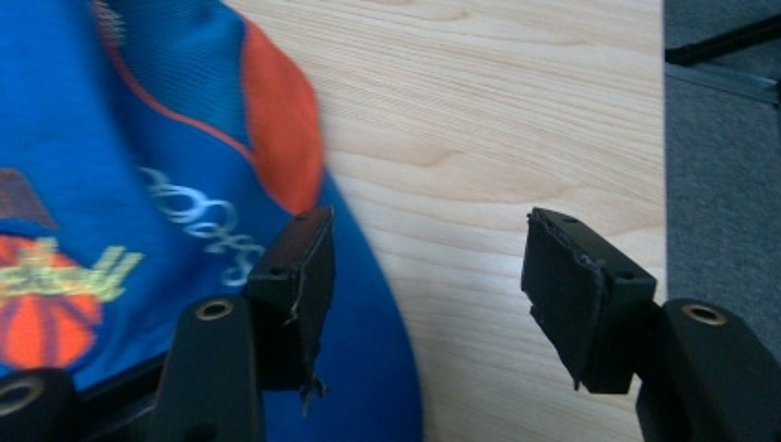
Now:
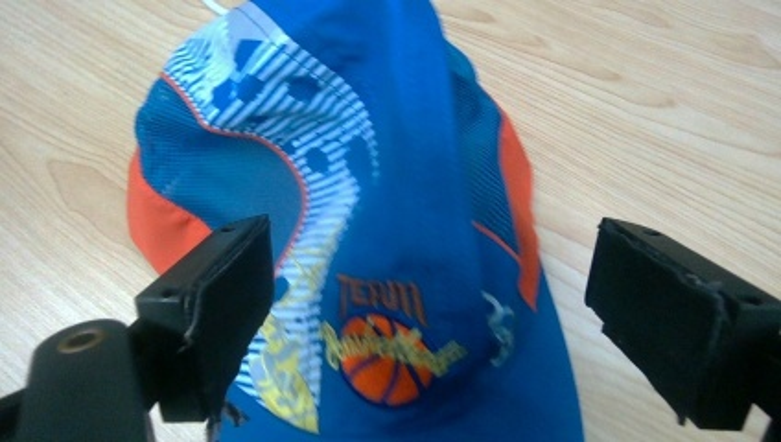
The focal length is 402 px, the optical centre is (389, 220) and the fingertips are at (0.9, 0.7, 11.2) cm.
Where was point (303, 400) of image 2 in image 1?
out of view
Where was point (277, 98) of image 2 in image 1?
out of view
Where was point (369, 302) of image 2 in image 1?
out of view
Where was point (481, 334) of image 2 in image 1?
[154, 227]
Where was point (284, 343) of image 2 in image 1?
out of view
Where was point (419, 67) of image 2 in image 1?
out of view
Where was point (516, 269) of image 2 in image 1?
[243, 163]
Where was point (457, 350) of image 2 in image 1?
[127, 257]
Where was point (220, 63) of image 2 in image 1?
out of view
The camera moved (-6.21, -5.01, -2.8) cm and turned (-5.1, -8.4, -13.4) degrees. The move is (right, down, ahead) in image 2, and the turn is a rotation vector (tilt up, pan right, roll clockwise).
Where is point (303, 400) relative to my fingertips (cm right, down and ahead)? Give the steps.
Match in image 1: out of view, so can't triangulate
Estimated depth ≈ 14.0 cm
Right of the camera = (x - centre x) × depth / focal length = (303 - 389) × 14.0 / 402 = -3.0 cm
Down from the camera = (y - centre y) × depth / focal length = (400 - 220) × 14.0 / 402 = 6.3 cm
Offset = (right, down, depth) - fingertips = (-3.0, 6.3, 14.0) - (0.9, 0.7, 11.2) = (-3.9, 5.6, 2.8) cm
If I closed now, would that point be between the fingertips? no
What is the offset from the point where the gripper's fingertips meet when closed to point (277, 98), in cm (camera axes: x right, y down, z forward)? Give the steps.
Match in image 1: out of view, so can't triangulate
Estimated depth ≈ 14.6 cm
Right of the camera = (x - centre x) × depth / focal length = (277 - 389) × 14.6 / 402 = -4.1 cm
Down from the camera = (y - centre y) × depth / focal length = (98 - 220) × 14.6 / 402 = -4.4 cm
Offset = (right, down, depth) - fingertips = (-4.1, -4.4, 14.6) - (0.9, 0.7, 11.2) = (-5.0, -5.1, 3.4) cm
If I closed now, would that point be between the fingertips? no
